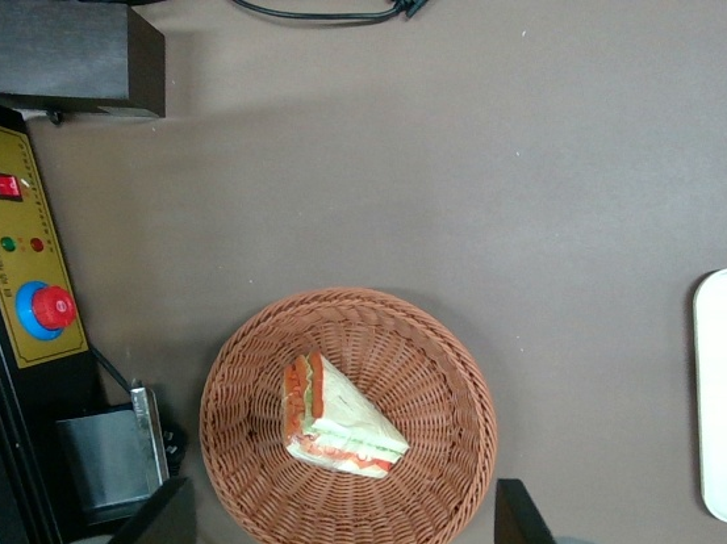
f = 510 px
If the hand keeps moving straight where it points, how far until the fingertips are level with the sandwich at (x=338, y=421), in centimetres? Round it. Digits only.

26

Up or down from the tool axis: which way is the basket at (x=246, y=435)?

down

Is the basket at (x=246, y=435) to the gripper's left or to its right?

left

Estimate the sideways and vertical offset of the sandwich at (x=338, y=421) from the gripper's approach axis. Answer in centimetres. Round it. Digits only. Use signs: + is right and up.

[-3, -7]

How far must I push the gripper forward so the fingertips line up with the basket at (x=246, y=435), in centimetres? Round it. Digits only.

37

